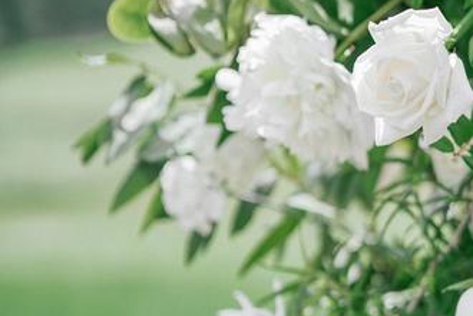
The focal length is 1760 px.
[request] Please determine how far apart point <128, 124> and the white carnation at <295, 94> are.
[reply] Approximately 25.7 centimetres
[request] How far away from the viewer does point <326, 112> sit?
[reply] Approximately 95.7 centimetres
[request] Point <326, 112> from point <462, 265>, distance?
[reply] Approximately 14.2 centimetres
[request] Camera distance of the white carnation at <295, 94>?
[reply] Approximately 94.9 centimetres
